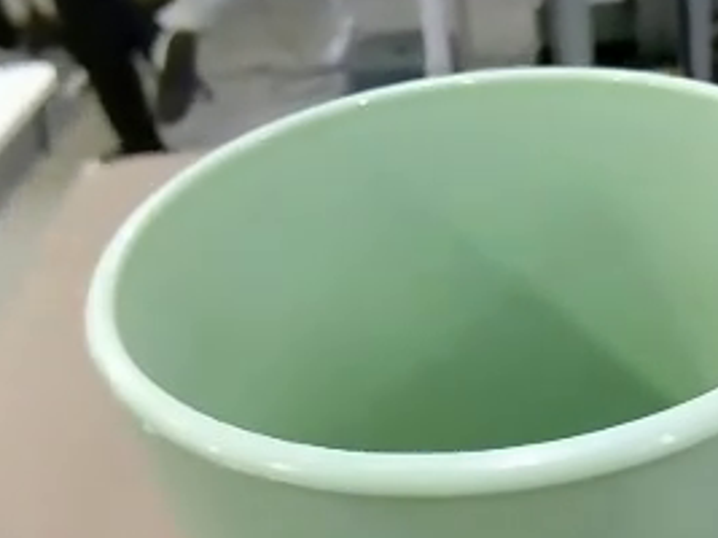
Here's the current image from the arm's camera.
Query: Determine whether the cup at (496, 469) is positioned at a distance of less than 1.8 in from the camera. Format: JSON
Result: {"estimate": false}
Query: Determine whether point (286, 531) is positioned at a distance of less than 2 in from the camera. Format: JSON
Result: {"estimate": false}
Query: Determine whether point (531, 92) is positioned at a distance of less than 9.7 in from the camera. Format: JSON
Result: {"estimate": true}
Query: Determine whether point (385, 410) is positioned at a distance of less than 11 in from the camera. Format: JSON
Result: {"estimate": true}
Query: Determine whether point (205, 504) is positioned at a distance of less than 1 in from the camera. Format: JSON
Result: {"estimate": false}
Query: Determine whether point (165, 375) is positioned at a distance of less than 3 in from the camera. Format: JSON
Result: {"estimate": false}
